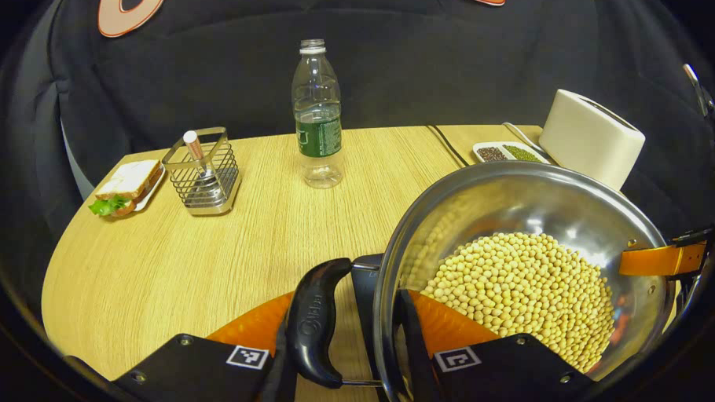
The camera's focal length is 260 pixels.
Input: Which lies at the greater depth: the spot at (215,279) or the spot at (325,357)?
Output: spot at (215,279)
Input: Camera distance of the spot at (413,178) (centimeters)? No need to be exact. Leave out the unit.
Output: 36
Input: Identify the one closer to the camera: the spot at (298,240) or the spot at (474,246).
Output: spot at (474,246)
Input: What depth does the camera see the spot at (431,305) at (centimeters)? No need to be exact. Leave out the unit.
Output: 11
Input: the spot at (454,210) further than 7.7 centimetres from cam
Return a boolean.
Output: true
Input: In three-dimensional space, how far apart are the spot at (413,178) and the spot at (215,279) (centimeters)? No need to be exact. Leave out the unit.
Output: 30
